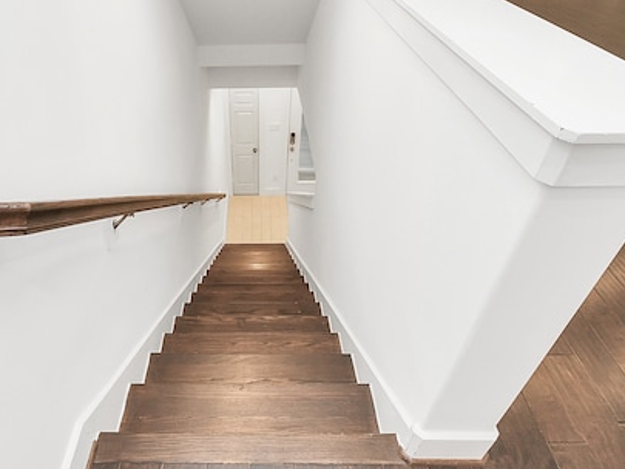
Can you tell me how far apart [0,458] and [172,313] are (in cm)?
161

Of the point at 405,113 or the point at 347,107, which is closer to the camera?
the point at 405,113

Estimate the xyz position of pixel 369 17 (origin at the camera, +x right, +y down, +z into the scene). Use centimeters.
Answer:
(20, -81, 166)

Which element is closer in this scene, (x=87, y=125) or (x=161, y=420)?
(x=87, y=125)

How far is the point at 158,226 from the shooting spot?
2228mm

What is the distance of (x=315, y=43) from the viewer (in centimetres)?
319

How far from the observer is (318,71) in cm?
309

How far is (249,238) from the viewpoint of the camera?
6447 mm

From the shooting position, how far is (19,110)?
856mm

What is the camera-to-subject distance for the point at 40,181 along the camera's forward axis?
965 mm

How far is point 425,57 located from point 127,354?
1440mm

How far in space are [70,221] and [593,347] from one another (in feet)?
5.57

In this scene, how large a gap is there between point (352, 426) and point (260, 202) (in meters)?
5.55

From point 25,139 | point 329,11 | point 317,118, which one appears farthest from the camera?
point 317,118

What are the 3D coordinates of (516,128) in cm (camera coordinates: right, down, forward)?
(33, -18, 80)

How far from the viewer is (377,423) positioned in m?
1.69

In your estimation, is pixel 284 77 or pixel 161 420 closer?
pixel 161 420

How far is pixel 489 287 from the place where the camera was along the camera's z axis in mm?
969

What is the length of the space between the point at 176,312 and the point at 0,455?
1.76 m

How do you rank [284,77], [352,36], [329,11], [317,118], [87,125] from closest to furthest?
1. [87,125]
2. [352,36]
3. [329,11]
4. [317,118]
5. [284,77]

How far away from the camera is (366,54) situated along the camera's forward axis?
1.72 m

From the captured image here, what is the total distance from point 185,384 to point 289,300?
4.60 ft

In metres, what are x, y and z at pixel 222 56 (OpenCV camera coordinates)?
(-0.77, -1.52, 3.68)
